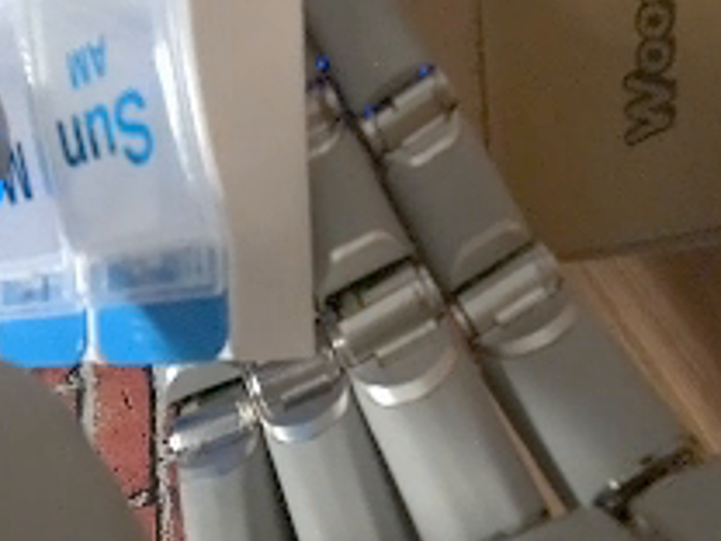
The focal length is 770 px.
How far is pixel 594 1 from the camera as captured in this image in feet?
0.496

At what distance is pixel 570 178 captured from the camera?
0.155 m

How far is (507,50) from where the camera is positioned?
0.151m

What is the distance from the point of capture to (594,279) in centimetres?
26.9

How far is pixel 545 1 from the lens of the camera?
0.492 feet

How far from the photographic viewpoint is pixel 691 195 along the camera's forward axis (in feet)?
0.524

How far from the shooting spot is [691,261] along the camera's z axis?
0.216 metres
